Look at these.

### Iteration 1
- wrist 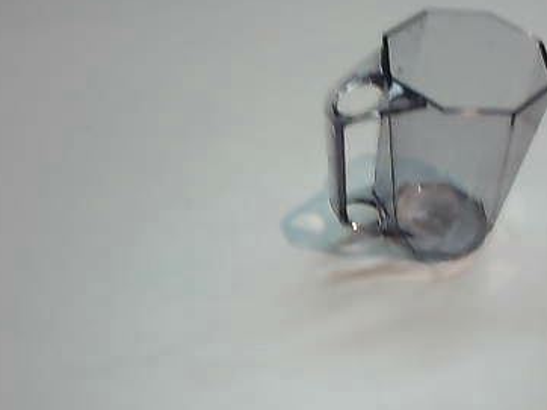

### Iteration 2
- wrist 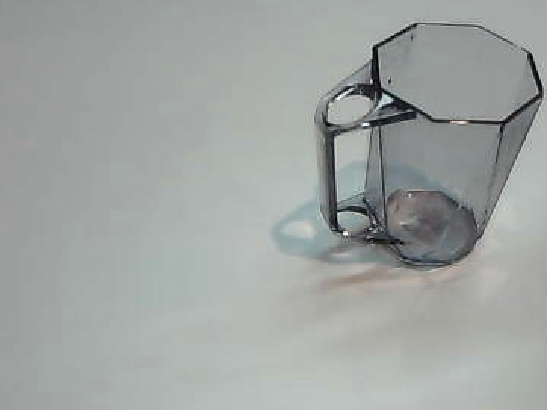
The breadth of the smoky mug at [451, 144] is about 3.9 in.
